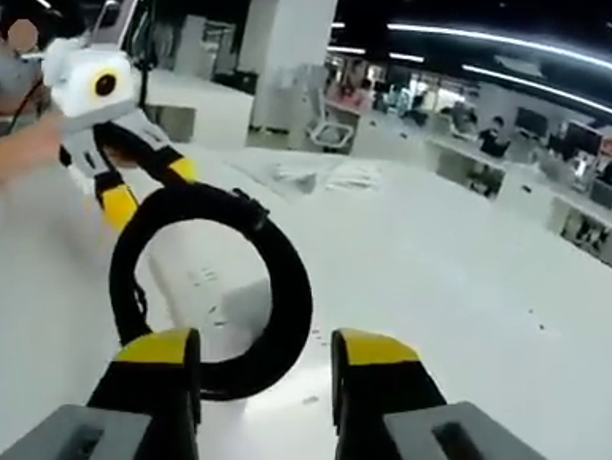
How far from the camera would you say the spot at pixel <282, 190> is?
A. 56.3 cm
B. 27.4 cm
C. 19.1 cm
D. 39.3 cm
A
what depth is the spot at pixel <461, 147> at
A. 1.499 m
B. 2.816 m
B
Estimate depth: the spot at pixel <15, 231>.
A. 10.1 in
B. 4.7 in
A
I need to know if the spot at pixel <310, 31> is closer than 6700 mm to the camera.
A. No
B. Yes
B
